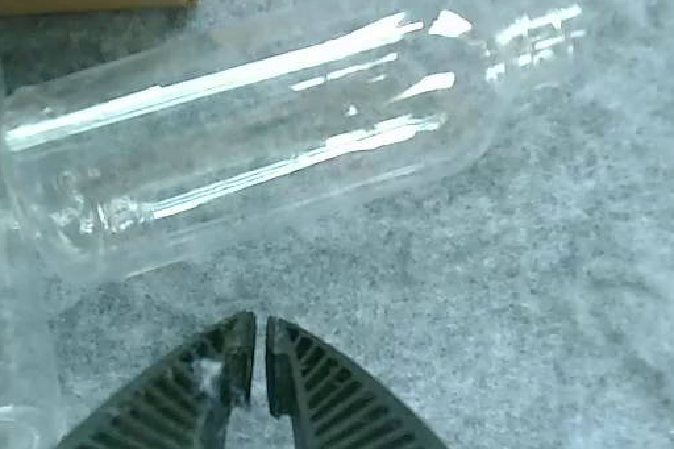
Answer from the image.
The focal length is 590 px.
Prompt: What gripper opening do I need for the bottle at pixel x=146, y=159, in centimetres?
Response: Probably around 4.9 centimetres.

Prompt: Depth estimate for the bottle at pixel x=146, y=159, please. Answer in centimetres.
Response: The depth is 14.3 centimetres.

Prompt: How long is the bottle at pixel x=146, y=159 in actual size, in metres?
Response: Around 0.140 metres, longest side.

